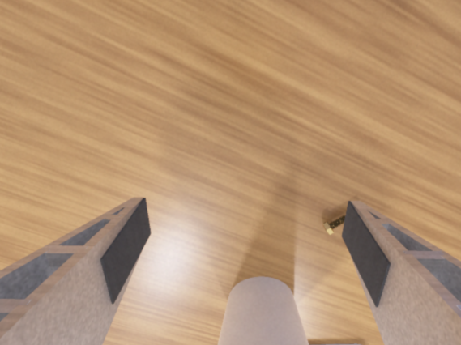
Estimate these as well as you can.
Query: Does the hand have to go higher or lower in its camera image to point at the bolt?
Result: Down.
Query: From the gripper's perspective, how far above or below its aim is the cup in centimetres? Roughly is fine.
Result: Down by 12 centimeters.
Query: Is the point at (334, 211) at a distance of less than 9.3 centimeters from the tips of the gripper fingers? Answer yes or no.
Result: No.
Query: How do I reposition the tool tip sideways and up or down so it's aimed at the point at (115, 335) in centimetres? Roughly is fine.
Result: Left by 14 centimeters; down by 20 centimeters.
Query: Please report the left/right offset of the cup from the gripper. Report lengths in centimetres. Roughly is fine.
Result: Right by 1 centimeter.
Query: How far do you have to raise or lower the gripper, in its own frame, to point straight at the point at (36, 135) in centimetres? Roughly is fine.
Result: Up by 1 centimeter.
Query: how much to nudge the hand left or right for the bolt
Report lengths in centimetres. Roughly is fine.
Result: Right by 7 centimeters.
